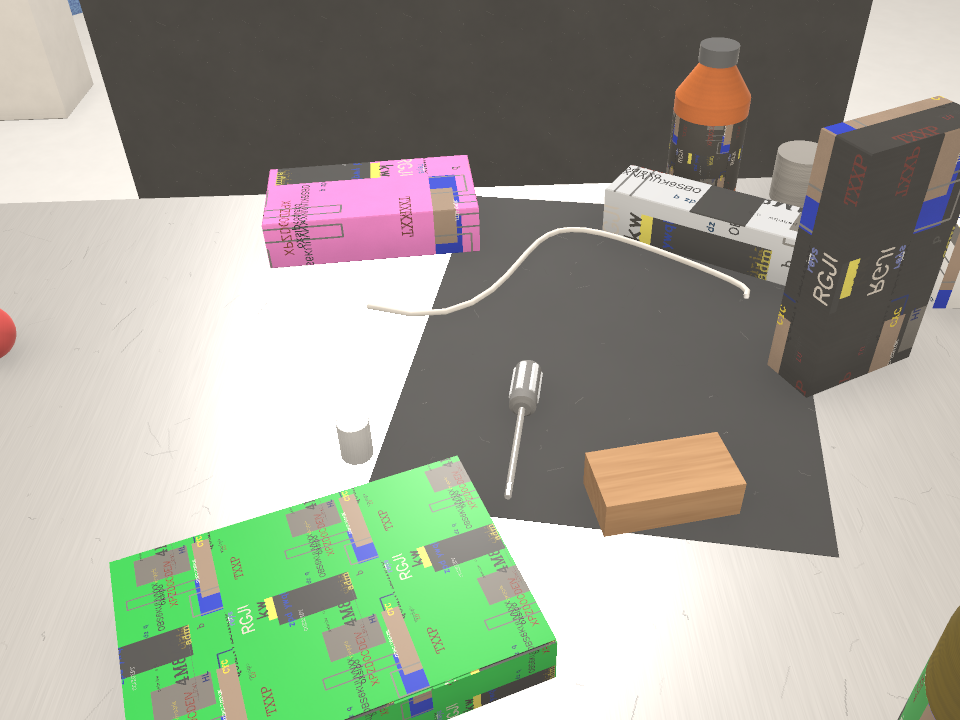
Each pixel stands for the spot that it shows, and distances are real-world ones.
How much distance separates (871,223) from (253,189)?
0.849 metres

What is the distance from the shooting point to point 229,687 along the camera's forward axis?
0.397m

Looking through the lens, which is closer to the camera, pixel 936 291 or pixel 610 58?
pixel 936 291

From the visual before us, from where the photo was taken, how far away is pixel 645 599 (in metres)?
0.463

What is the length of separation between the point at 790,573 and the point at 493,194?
0.436m

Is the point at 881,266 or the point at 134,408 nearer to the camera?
the point at 881,266

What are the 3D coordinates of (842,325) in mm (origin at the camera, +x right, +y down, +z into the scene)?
(220, -21, 546)

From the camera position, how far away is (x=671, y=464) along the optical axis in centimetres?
50.1

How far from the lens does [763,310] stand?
2.131 feet

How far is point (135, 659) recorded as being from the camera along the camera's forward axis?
41.0cm

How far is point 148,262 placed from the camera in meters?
0.721

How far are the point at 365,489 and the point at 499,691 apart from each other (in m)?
0.129

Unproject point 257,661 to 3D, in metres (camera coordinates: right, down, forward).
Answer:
(-0.100, 0.136, 0.407)

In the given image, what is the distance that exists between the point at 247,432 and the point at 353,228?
200mm

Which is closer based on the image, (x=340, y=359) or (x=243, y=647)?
(x=243, y=647)

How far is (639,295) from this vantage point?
2.191 feet

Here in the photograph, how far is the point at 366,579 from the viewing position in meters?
0.440

